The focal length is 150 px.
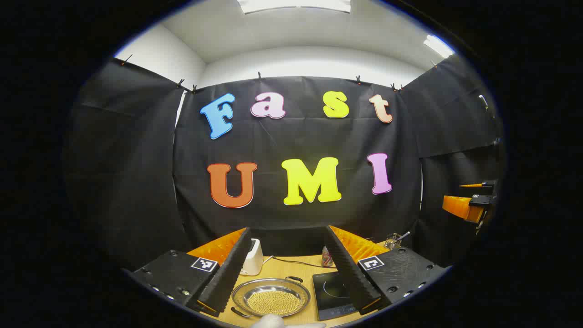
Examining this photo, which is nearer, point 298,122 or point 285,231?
point 285,231

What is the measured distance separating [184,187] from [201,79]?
4.481 feet

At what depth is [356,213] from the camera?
2.604 ft

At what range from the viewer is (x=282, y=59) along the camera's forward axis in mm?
1169

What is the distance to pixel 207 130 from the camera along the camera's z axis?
0.819 meters

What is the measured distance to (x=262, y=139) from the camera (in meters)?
0.845

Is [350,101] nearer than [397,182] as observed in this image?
No

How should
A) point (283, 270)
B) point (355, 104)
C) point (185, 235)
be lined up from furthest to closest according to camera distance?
point (355, 104), point (185, 235), point (283, 270)

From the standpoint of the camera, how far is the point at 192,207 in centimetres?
73.7

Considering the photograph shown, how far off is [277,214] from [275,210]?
2.7 centimetres

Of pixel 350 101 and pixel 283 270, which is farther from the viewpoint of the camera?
pixel 350 101

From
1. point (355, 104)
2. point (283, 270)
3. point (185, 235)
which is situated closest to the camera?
point (283, 270)

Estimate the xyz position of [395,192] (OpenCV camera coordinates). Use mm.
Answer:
(692, 193, 764)

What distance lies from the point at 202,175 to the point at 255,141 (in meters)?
0.413

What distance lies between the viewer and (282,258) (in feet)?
2.107

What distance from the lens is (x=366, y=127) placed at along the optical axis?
2.836 ft

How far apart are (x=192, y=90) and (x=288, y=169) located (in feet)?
3.608

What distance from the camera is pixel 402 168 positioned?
0.771 metres

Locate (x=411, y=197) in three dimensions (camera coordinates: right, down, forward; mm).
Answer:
(823, 236, 706)

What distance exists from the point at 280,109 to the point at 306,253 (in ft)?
3.428

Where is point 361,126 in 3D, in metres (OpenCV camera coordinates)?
(0.488, -0.303, 0.871)

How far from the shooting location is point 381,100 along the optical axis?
2.916ft

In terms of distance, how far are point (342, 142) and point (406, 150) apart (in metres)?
0.487
